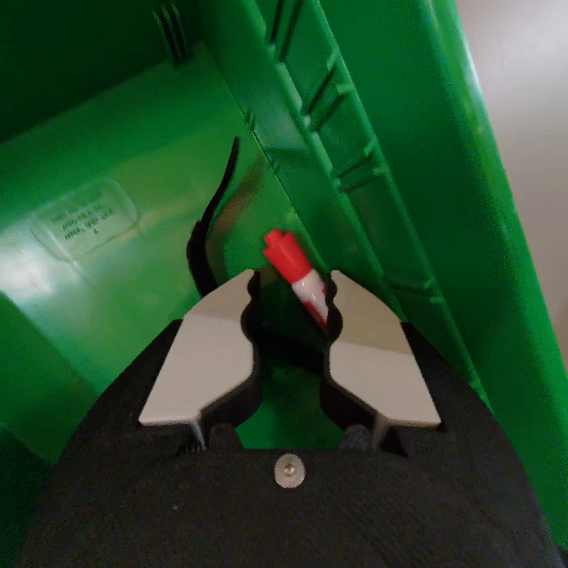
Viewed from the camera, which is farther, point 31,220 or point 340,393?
point 31,220

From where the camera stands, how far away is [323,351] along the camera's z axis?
6.40 inches

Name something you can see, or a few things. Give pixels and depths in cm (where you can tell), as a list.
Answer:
- red-capped white marker [287,252]: 13.2 cm
- green plastic bin [118,134]: 12.7 cm
- clear sticker [84,218]

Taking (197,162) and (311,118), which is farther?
(197,162)

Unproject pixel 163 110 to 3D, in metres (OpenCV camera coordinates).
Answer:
(-0.057, -0.082, 0.129)

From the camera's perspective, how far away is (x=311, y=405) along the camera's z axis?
0.167 metres

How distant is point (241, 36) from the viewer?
0.327ft

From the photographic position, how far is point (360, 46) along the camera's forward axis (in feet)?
0.207

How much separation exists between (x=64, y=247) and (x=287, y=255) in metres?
0.106

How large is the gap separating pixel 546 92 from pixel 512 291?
0.207 metres

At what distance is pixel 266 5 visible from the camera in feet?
0.269

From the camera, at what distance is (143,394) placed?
69 mm

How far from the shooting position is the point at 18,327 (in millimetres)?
128

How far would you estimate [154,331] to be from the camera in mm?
142

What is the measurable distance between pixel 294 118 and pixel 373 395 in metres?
0.099

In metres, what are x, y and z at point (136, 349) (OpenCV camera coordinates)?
(-0.078, 0.036, 0.141)

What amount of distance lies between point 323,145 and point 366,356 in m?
0.076
